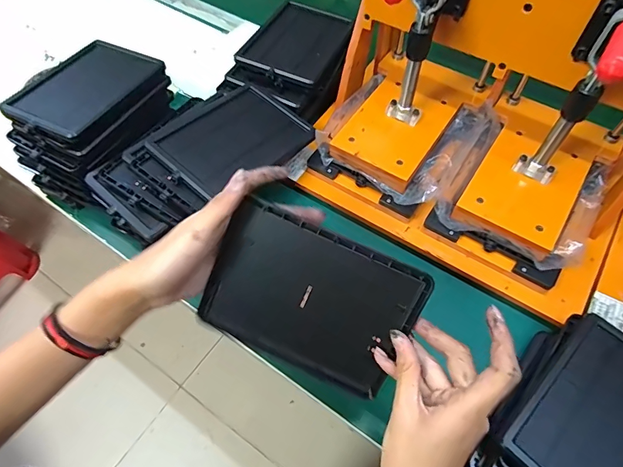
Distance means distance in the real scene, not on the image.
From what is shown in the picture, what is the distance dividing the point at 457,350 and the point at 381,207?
0.719ft

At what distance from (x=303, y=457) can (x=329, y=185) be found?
82.7cm

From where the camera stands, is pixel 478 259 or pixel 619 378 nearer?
pixel 619 378

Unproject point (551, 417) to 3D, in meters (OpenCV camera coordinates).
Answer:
(0.196, 0.151, 0.325)

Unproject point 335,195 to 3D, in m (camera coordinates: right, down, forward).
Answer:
(0.029, -0.046, 0.487)

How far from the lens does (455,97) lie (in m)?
0.518

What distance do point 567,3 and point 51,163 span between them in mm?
546

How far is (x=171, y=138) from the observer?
45.4 cm

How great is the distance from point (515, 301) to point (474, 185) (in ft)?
0.427

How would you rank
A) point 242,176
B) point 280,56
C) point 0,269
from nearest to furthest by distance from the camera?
1. point 242,176
2. point 280,56
3. point 0,269

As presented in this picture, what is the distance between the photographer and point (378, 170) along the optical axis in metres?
0.467

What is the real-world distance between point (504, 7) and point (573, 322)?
11.85 inches

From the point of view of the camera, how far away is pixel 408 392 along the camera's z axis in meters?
0.292

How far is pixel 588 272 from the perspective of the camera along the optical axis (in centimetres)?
43.5

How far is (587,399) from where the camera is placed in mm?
340

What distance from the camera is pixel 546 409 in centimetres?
32.9

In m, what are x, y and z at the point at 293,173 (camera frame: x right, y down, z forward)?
(-0.023, -0.075, 0.515)

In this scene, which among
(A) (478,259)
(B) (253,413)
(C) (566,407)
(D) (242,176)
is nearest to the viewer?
(D) (242,176)

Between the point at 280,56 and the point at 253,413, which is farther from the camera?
the point at 253,413

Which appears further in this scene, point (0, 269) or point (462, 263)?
point (0, 269)

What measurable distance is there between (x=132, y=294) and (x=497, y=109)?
460 mm

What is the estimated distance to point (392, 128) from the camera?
492mm

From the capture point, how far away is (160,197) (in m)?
0.420
